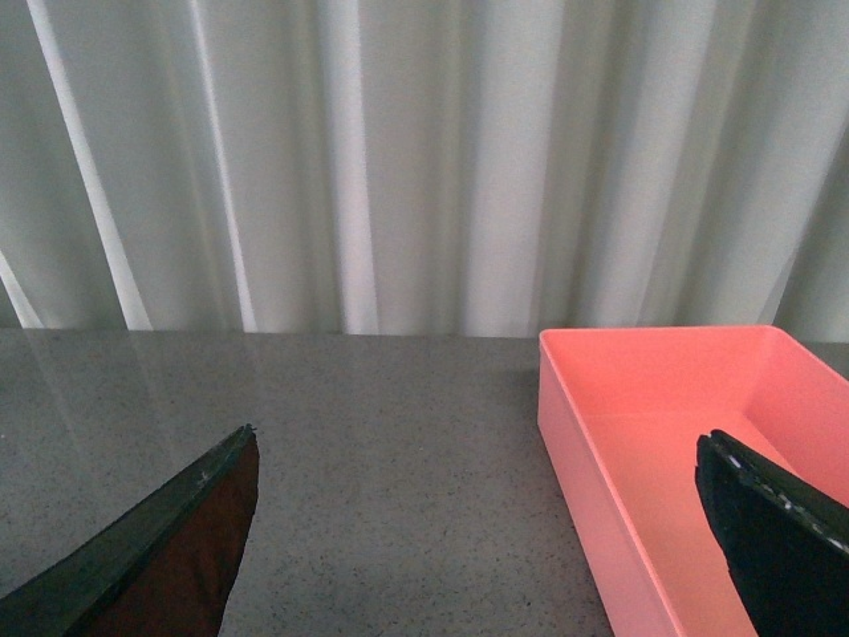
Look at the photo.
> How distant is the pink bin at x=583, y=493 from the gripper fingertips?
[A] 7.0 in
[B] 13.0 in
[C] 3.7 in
B
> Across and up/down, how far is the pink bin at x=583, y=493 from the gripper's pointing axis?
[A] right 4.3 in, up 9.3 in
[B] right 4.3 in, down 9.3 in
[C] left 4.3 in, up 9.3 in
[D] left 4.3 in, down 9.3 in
B
